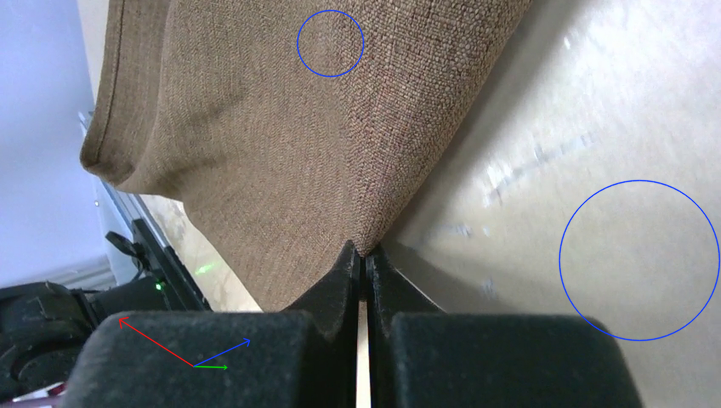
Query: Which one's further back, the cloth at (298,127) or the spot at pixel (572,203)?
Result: cloth at (298,127)
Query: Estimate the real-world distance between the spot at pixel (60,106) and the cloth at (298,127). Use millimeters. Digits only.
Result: 486
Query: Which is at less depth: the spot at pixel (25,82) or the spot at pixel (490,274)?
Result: spot at pixel (490,274)
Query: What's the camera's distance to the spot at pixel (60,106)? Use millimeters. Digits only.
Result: 465
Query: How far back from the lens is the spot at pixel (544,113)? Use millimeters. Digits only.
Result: 95
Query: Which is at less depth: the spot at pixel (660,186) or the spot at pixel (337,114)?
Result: spot at pixel (660,186)
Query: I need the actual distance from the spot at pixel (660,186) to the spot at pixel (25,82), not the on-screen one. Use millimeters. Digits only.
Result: 596
